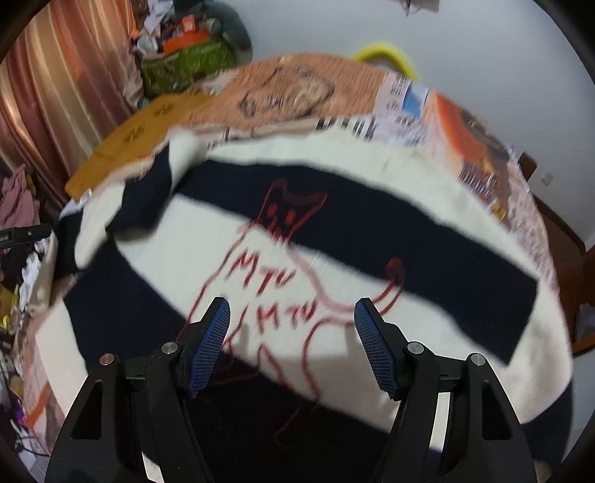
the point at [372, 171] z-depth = 227 millimeters
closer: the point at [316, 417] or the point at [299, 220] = The point at [316, 417]
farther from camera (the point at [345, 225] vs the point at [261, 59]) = The point at [261, 59]
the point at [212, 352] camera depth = 88 millimeters
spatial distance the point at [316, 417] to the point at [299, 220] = 152 millimeters
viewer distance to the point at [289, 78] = 442 millimeters
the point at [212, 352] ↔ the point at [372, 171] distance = 224 millimeters
